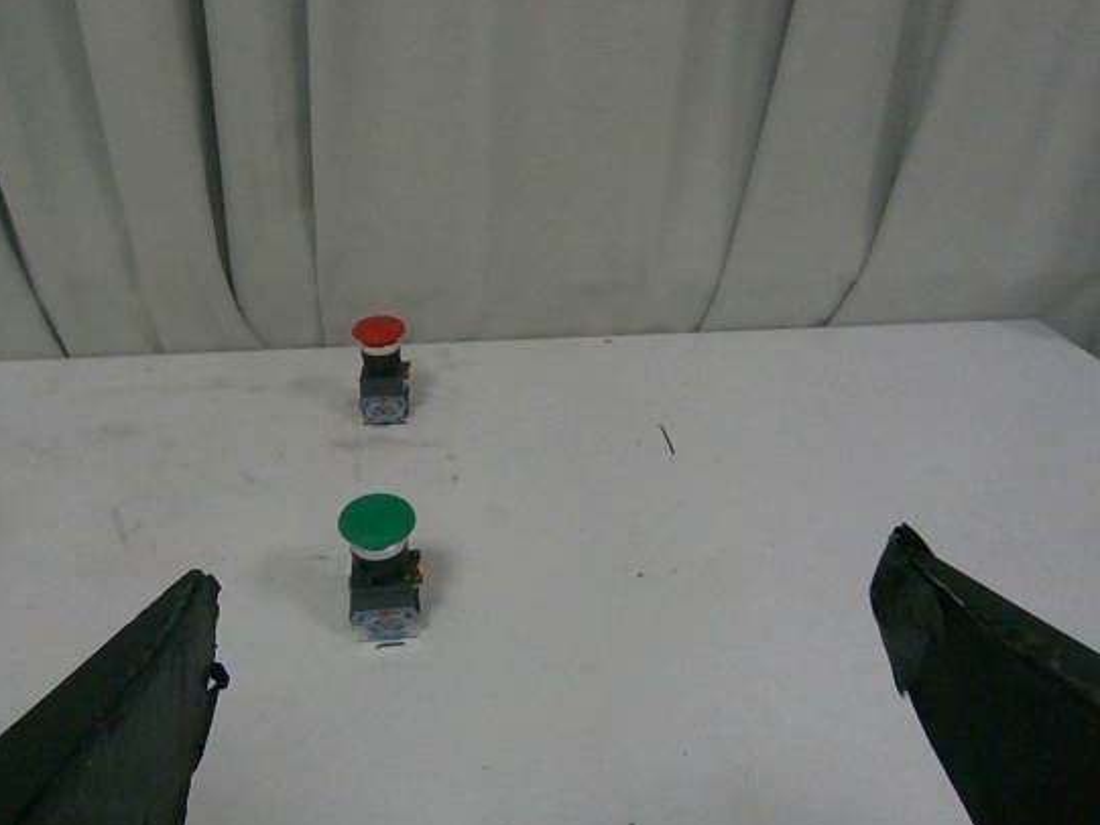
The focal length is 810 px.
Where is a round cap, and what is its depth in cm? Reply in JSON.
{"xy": [383, 330], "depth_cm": 58.2}
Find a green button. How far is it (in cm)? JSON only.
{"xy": [375, 523], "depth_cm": 39.4}
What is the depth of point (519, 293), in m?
0.688
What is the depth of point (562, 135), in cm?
60.5
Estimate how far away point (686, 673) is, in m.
0.407
